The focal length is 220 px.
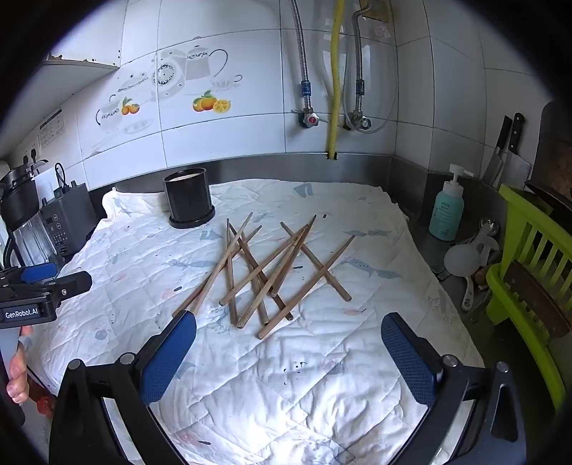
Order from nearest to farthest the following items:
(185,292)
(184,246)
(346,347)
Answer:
(346,347) → (185,292) → (184,246)

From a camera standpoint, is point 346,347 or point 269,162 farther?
point 269,162

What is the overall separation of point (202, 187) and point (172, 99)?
0.280 metres

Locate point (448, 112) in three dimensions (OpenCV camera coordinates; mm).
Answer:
(390, -324, 345)

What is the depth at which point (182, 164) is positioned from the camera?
521 millimetres

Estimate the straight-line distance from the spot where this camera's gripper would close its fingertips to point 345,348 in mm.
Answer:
119

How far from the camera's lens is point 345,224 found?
1.408ft

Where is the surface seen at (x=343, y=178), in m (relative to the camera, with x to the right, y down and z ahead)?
(0.153, -0.187, 0.568)

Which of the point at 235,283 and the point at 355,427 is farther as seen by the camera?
the point at 235,283

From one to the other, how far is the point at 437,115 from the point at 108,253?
814 mm

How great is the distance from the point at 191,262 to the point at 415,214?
512mm

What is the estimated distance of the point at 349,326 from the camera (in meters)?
0.231

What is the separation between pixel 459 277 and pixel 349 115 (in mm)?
460

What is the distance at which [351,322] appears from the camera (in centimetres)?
23.6

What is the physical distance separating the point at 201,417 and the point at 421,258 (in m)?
0.390

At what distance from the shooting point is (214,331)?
9.07 inches

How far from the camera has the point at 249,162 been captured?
0.522 m

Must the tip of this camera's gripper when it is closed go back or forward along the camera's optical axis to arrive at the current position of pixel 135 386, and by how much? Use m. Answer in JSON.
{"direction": "back", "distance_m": 0.081}

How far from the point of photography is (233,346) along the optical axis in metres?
0.215

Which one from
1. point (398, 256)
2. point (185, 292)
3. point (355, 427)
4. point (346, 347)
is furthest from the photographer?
point (398, 256)

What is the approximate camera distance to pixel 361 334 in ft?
0.722

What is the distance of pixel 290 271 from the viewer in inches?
12.36

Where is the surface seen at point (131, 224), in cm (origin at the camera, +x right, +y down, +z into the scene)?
(-42.0, -6.0, 47.9)

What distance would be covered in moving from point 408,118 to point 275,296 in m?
0.566

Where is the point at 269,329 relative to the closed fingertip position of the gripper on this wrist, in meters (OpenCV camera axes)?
(-0.020, 0.054, 0.100)

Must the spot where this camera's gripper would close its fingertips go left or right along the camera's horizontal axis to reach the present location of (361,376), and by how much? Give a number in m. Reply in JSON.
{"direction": "right", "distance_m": 0.070}

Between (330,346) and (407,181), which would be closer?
(330,346)
